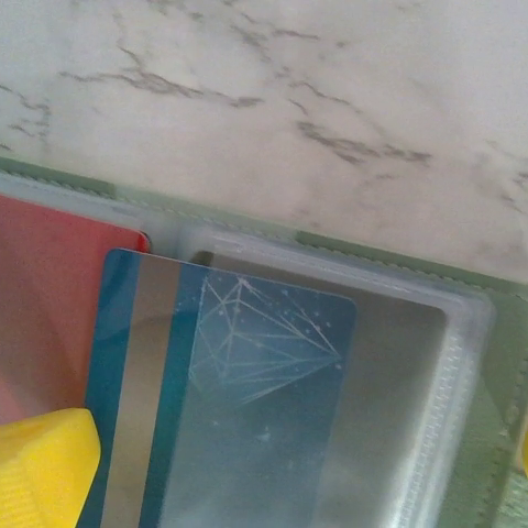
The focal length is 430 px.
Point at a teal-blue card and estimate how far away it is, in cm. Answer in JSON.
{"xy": [217, 371], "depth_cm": 8.9}
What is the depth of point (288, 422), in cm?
9.0
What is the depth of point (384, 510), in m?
0.095
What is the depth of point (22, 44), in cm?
10.0
